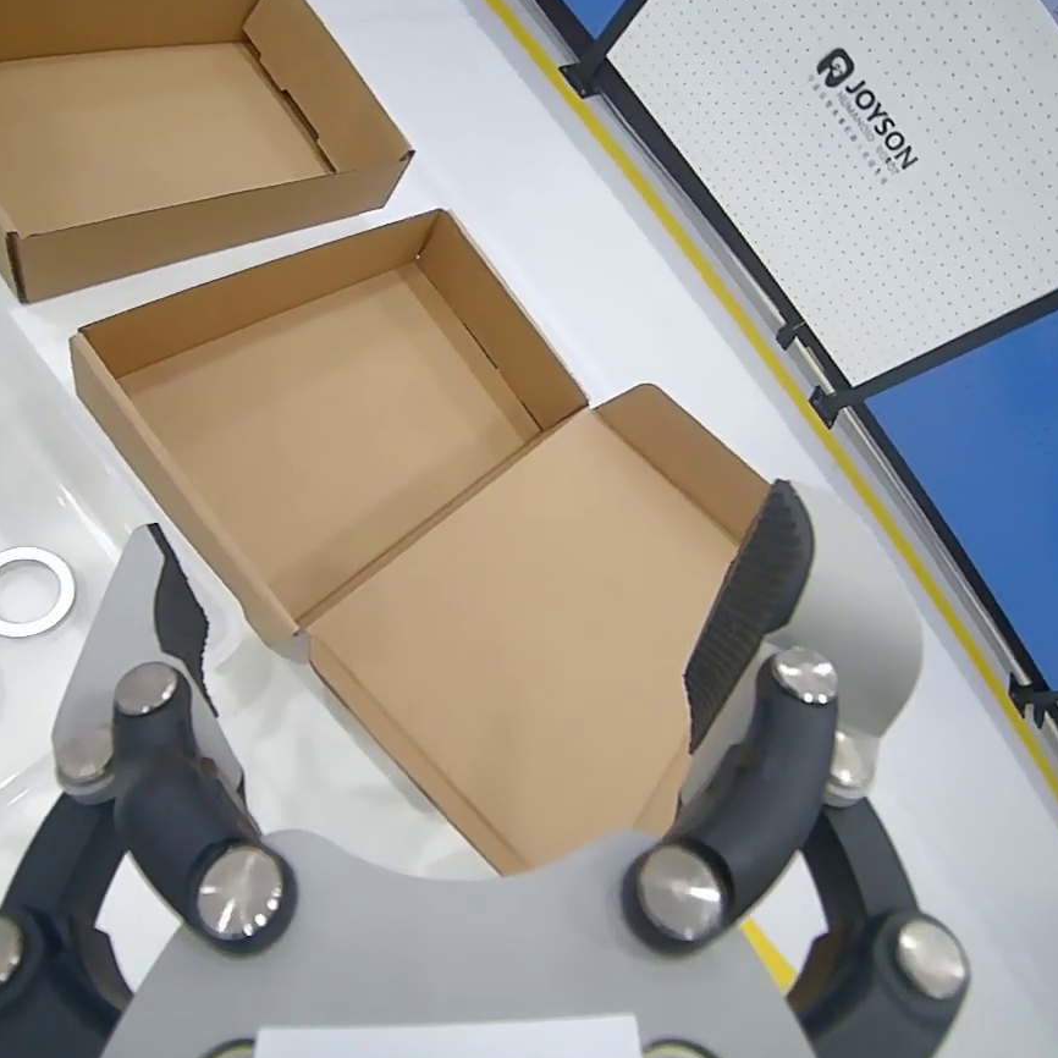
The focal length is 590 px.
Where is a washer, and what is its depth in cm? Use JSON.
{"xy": [3, 560], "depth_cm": 31.1}
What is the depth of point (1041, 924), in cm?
155.4
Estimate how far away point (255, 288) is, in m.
0.412
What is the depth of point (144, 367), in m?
0.388
